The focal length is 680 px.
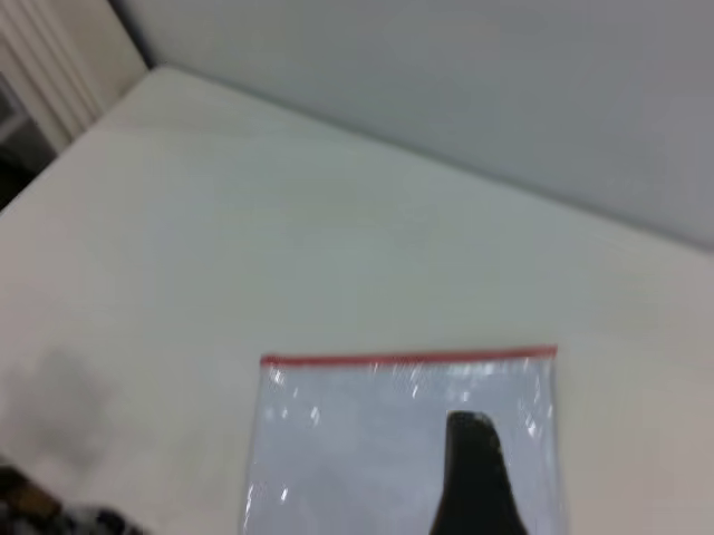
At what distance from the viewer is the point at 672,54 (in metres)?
0.57

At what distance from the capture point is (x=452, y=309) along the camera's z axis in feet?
2.50

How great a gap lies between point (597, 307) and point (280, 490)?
0.38 metres

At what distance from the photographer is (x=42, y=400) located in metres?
0.81

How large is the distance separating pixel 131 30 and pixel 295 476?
0.76 meters

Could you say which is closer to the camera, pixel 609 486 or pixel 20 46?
pixel 609 486

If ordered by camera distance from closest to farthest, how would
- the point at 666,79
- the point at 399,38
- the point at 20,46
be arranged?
the point at 666,79 → the point at 399,38 → the point at 20,46

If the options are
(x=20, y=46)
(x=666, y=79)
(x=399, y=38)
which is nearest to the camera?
(x=666, y=79)

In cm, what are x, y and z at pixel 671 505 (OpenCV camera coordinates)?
(28.5, 20.8, 61.1)

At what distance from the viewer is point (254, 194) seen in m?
0.92

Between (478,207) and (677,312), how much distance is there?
0.25 metres

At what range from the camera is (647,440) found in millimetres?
644

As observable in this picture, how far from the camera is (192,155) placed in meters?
0.98

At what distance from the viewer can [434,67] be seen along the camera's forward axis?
749 mm

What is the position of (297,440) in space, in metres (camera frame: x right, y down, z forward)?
(-0.057, 0.178, 0.719)

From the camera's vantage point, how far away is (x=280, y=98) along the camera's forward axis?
3.246ft

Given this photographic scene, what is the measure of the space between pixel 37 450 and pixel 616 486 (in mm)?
619

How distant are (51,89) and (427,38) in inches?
24.45

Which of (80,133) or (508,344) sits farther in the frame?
(80,133)

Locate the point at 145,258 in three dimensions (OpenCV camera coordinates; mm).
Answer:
(-271, -19, 898)

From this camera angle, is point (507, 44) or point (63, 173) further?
point (63, 173)

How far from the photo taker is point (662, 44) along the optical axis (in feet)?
1.87

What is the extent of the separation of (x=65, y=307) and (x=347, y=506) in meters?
0.46
